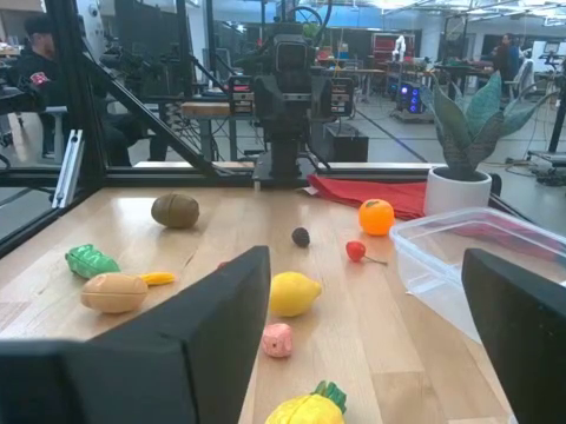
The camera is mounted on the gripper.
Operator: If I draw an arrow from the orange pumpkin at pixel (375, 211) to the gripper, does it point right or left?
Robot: left
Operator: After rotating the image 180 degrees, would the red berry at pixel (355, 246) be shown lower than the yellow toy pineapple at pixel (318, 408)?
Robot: yes
